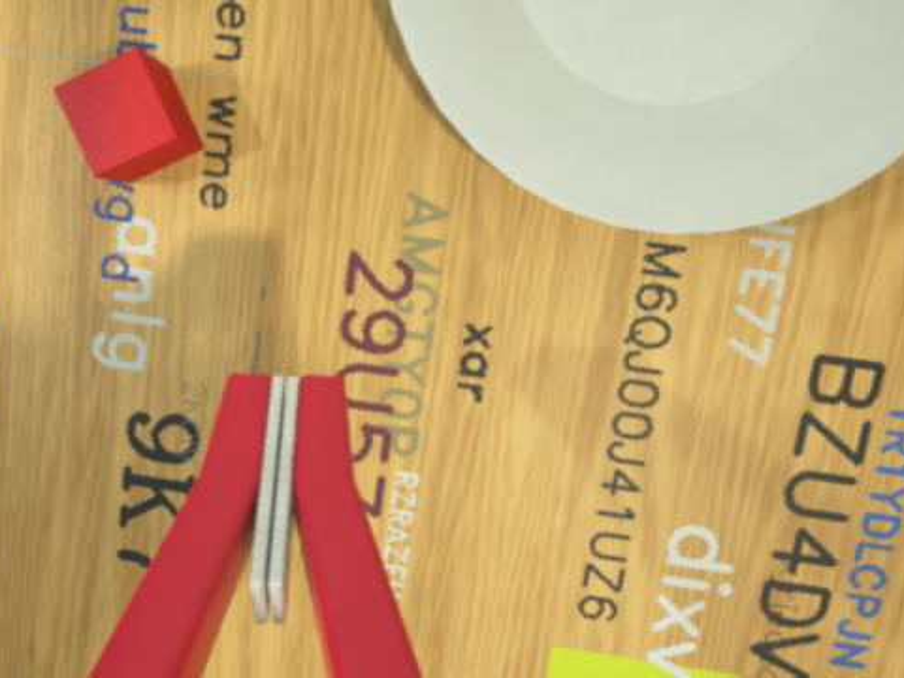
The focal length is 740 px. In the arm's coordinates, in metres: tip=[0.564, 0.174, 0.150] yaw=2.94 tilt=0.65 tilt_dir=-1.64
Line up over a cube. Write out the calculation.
Cube: pixel (129, 117)
Spot straight below the gripper: (332, 341)
Gap right in the image ≈ -0.050 m
Gap up in the image ≈ 0.058 m
Image right, in the arm's axes = (cos(yaw), sin(yaw)) = (cos(2.94), sin(2.94)) = (-0.980, 0.200)
Image up, in the arm's axes = (-sin(yaw), cos(yaw)) = (-0.200, -0.980)
Move = gap right · image right + gap up · image up = -0.050 · (-0.980, 0.200) + 0.058 · (-0.200, -0.980) = (0.037, -0.067) m
New position = tip + move = (0.564, 0.174) + (0.037, -0.067) = (0.601, 0.107) m
Length of the move = √(0.037² + (-0.067)²) = 0.077 m
Already lined up (within 0.02 m)? 0.077 ≥ 0.02, so no
